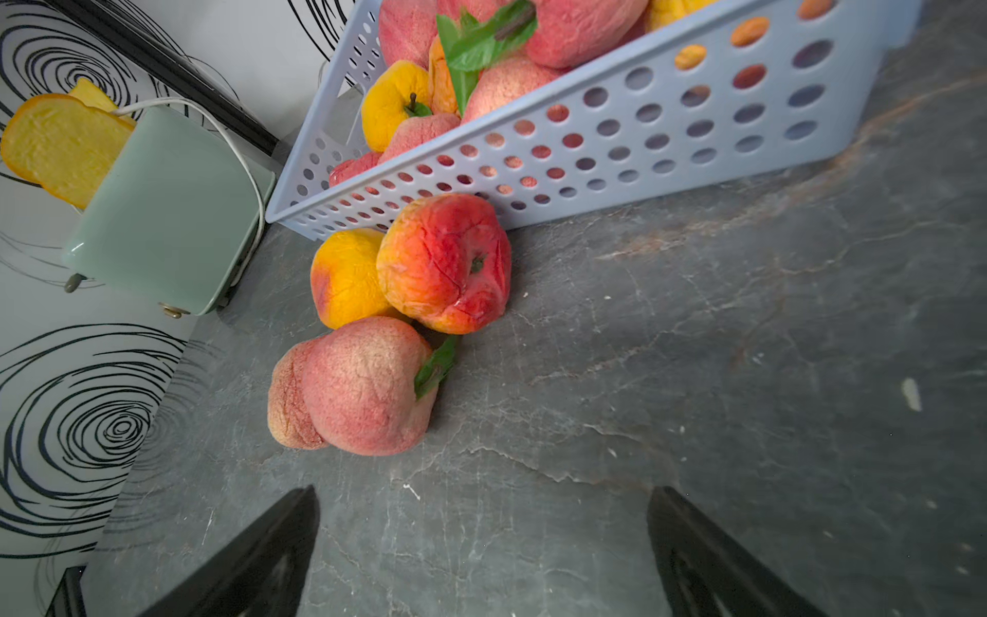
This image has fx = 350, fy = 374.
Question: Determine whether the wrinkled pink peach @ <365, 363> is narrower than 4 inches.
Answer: Yep.

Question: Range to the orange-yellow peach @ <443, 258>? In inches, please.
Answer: 6.3 inches.

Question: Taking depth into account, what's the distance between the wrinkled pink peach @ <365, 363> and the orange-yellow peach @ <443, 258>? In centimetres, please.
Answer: 5.8 centimetres.

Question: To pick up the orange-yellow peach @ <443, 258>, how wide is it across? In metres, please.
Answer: 0.069 metres.

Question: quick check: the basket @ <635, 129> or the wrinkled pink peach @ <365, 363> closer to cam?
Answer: The basket.

